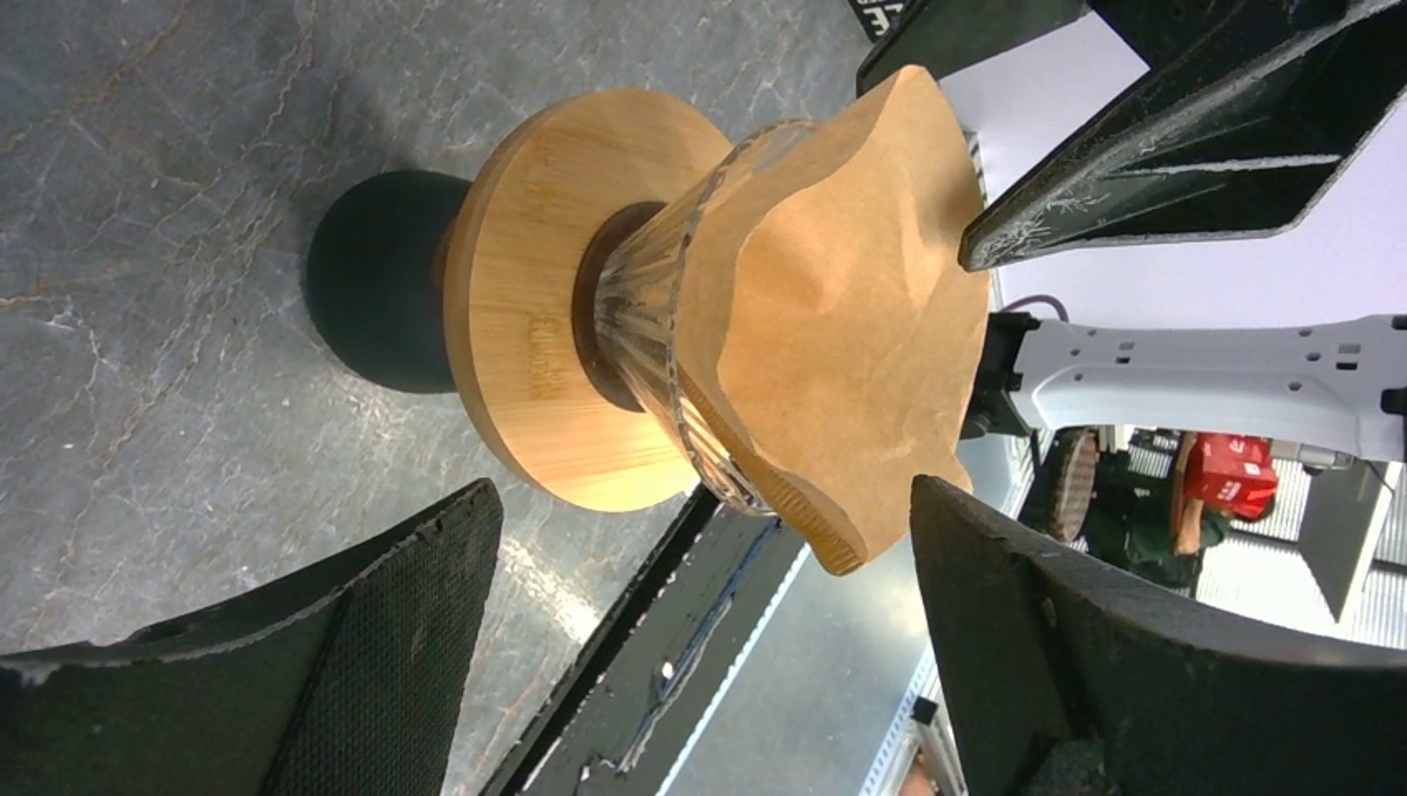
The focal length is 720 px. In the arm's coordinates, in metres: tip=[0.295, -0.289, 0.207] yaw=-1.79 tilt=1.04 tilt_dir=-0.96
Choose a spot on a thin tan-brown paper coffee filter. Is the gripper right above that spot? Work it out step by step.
Thin tan-brown paper coffee filter: pixel (833, 305)
Where the gripper would land: (706, 489)
Gap right in the picture ≈ 0.073 m
Gap up in the picture ≈ 0.035 m
Picture right, in the arm's axes = (cos(yaw), sin(yaw)) = (cos(-1.79), sin(-1.79)) = (-0.217, -0.976)
Picture up, in the arm's axes = (-sin(yaw), cos(yaw)) = (0.976, -0.217)
Move = gap right * picture right + gap up * picture up = 0.073 * (-0.217, -0.976) + 0.035 * (0.976, -0.217) = (0.018, -0.079) m
Target = tip + move = (0.295, -0.289) + (0.018, -0.079) = (0.313, -0.368) m
Length of the move = sqrt(0.018^2 + (-0.079)^2) = 0.081 m
Lined up (within 0.02 m)? 0.081 >= 0.02, so no
